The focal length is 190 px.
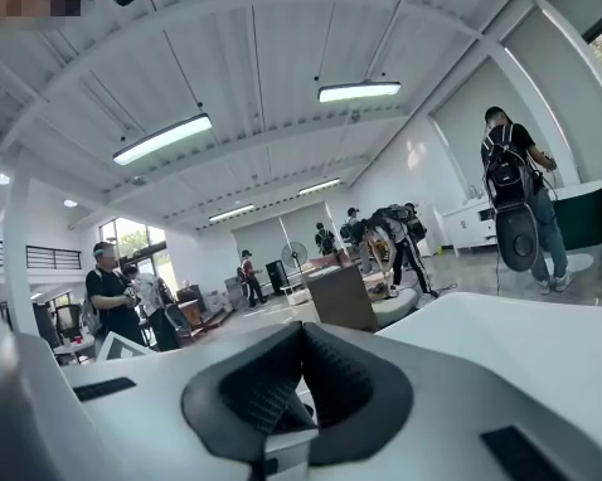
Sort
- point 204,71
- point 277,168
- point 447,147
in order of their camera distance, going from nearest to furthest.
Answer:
point 204,71
point 447,147
point 277,168

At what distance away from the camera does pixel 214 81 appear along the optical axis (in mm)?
2083

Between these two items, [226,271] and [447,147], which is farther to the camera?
[226,271]

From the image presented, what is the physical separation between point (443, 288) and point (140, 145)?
5.200 meters

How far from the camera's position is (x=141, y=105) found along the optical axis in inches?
73.80

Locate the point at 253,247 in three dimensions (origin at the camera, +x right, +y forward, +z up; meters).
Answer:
(-1.509, 6.057, -0.232)

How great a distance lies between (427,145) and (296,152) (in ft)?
11.845

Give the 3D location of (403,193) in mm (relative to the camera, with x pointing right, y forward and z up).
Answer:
(3385, 5771, 1513)

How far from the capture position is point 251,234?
19.977 ft

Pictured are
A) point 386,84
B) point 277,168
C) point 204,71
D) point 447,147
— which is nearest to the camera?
point 204,71

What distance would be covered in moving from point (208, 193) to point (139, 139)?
288.6 centimetres

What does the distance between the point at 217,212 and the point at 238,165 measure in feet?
6.863

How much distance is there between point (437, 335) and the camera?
755 mm

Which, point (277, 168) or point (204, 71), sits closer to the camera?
point (204, 71)

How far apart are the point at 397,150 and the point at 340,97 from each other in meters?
3.700

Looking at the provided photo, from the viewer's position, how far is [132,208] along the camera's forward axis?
4.203 metres

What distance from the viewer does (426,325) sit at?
0.793 metres

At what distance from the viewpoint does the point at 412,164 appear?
5012 millimetres

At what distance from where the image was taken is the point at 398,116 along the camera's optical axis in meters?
4.119

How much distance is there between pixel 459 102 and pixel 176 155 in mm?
6374

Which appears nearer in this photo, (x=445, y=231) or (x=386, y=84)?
(x=386, y=84)

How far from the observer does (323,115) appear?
371.5 centimetres

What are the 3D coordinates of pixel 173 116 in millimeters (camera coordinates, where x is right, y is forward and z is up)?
(-2049, 2358, 1946)
